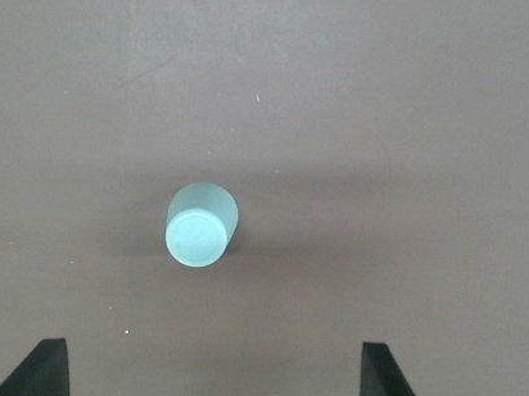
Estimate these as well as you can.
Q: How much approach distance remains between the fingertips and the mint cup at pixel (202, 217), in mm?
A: Still 283 mm.
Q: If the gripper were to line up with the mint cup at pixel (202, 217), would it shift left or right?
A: I'd say left.
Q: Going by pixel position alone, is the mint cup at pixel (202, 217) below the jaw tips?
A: No.
